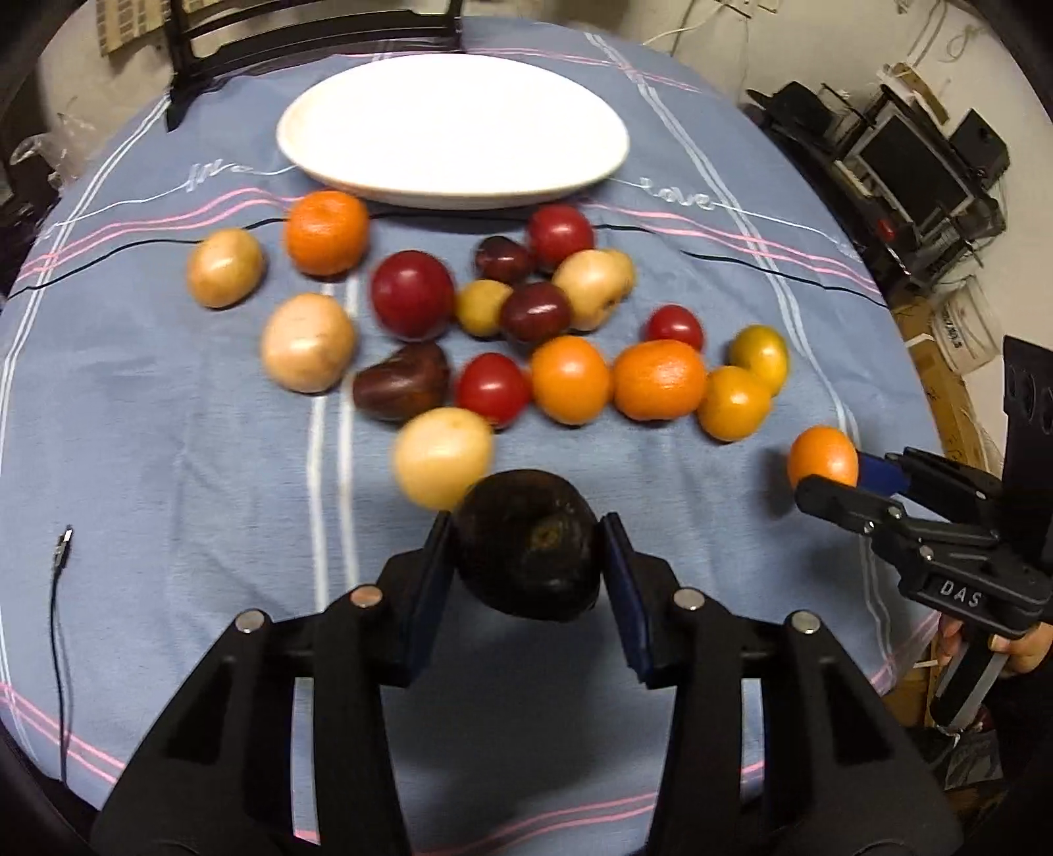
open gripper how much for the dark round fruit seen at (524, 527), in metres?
0.037 m
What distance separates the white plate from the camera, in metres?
0.247 m
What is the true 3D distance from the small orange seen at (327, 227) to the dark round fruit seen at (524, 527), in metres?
0.163 m
